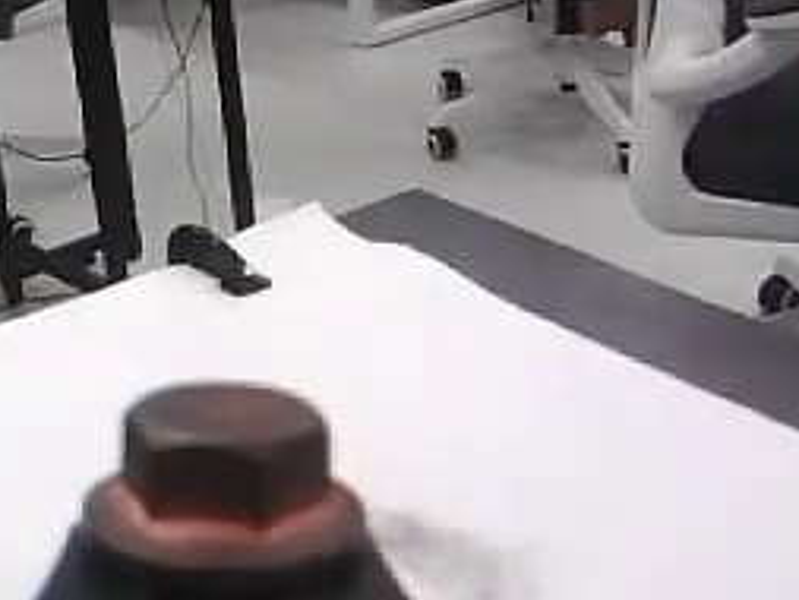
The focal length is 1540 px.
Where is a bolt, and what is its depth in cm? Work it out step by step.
Location: (210, 450)
Endpoints: (124, 456), (330, 456)
Size in the image = 330 - 124 = 206 px
Physical size ≈ 1.5 cm
Distance from the camera = focal length × physical size / size in the image = 1540 × 1.5 / 206 = 11.2 cm
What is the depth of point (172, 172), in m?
2.81
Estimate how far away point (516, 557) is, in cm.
55.1
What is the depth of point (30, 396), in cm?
69.9
